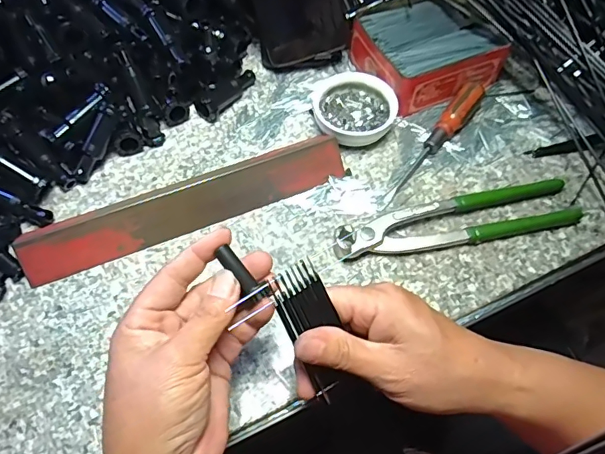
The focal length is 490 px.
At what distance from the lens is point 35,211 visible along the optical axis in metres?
0.38

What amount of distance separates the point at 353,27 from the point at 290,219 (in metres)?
0.20

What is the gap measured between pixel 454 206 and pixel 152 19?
1.005ft

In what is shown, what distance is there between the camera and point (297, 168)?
40.6 centimetres

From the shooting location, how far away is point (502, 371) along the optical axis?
273 millimetres

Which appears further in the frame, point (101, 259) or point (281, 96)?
point (281, 96)

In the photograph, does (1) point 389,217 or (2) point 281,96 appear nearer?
(1) point 389,217

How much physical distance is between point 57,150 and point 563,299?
0.78m

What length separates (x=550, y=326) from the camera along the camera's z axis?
560 mm

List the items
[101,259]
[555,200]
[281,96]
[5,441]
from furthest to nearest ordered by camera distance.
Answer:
[281,96]
[555,200]
[101,259]
[5,441]

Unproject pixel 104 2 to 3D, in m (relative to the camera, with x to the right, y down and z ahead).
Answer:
(-0.179, -0.203, 0.435)

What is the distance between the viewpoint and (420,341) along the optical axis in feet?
0.87

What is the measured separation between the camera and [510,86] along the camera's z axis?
48.8cm

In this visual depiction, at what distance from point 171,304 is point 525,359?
0.20 meters

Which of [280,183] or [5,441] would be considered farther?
[280,183]

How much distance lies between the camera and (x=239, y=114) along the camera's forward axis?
45.6 centimetres

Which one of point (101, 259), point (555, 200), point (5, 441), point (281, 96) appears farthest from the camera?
point (281, 96)

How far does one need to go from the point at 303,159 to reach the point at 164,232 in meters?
0.13

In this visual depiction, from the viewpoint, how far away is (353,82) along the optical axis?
45.8 centimetres

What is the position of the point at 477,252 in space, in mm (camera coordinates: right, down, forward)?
(138, 20, 388)

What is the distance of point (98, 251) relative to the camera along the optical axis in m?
0.37

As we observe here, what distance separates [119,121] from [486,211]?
0.32 meters

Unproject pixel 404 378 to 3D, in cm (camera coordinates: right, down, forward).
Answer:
(5.5, 8.2, 26.6)
